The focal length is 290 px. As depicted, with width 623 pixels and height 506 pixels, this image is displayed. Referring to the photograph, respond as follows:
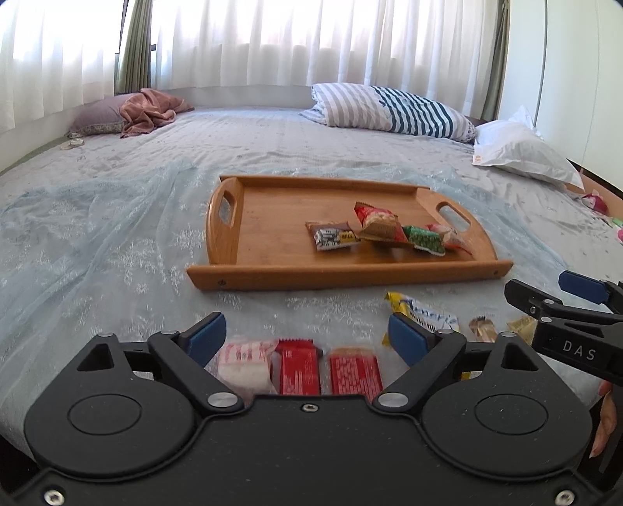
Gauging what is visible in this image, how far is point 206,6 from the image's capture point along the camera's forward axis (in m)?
1.19

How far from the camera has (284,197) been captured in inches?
17.32

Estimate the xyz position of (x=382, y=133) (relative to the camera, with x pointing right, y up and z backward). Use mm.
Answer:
(318, 496, -1200)

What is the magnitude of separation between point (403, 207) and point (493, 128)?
1.24 meters

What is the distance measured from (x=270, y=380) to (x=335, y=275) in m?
0.12

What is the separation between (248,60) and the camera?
143.0 cm

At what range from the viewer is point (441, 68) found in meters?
1.50

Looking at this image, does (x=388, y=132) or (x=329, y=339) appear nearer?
(x=329, y=339)

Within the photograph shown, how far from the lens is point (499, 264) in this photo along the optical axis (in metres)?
0.31

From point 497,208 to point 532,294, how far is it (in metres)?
0.43

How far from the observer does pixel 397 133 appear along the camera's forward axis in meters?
1.27

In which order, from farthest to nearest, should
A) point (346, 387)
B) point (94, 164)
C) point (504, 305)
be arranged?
point (94, 164), point (504, 305), point (346, 387)

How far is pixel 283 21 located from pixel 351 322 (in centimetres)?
175.4

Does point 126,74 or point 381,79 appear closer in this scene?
point 126,74

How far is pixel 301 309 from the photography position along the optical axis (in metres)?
0.25

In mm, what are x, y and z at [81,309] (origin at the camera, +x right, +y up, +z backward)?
(-213, -59, -204)

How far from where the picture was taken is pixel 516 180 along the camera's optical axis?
85.5 cm

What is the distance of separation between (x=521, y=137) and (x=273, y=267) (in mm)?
1173

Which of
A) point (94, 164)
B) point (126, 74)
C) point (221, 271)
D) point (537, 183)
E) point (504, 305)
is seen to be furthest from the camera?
point (126, 74)

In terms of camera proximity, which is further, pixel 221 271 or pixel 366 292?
pixel 366 292

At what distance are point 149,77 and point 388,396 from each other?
190.0cm

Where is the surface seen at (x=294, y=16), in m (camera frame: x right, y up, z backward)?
(-0.091, 1.332, -1.304)

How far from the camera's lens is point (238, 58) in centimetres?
141.7
